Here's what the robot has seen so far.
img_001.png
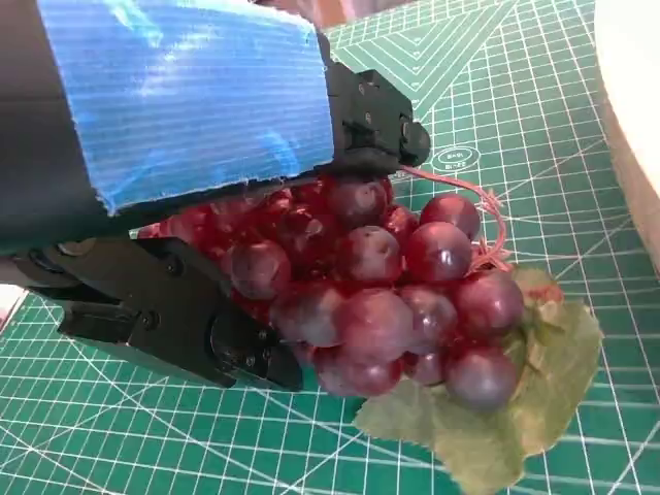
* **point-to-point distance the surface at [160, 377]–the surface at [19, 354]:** 0.095 meters
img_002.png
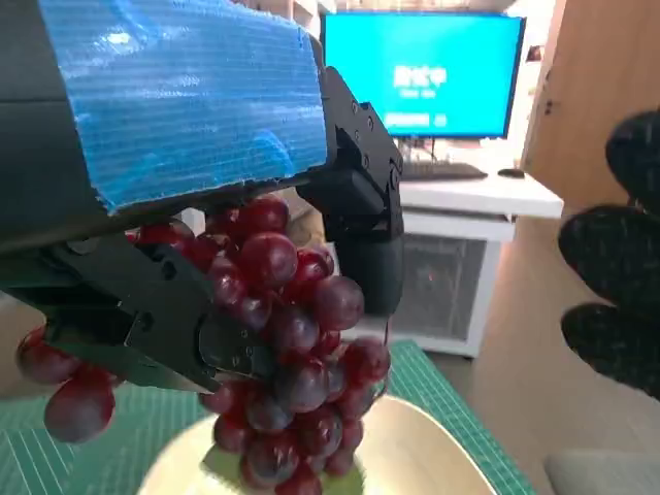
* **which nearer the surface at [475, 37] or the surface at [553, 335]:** the surface at [475, 37]
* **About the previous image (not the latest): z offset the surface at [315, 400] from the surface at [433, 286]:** 0.027 meters
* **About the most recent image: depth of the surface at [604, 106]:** 3.040 meters
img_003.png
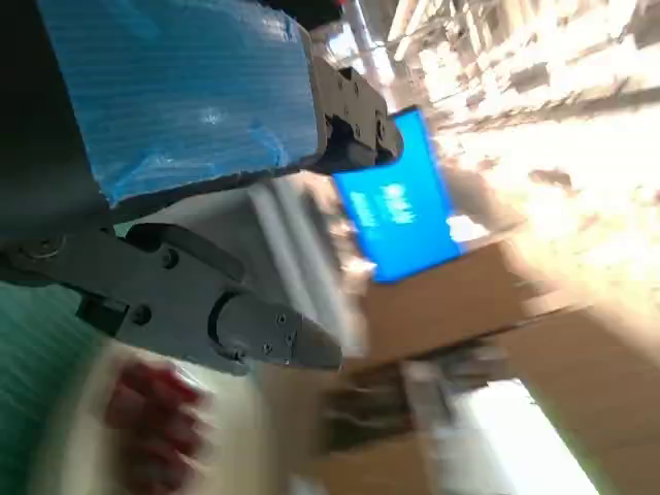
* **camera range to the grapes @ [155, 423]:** 0.341 meters
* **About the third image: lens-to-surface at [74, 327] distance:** 0.320 meters
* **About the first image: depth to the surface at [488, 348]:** 0.100 meters
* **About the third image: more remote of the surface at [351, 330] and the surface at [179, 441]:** the surface at [351, 330]
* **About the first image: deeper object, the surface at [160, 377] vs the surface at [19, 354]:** the surface at [19, 354]
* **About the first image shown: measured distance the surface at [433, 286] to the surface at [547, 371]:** 0.036 meters
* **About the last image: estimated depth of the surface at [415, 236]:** 1.556 meters
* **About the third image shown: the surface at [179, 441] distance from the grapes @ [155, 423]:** 0.027 meters
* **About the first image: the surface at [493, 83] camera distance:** 0.211 meters
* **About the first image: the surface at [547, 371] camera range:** 0.102 meters
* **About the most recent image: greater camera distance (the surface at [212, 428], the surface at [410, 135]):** the surface at [410, 135]
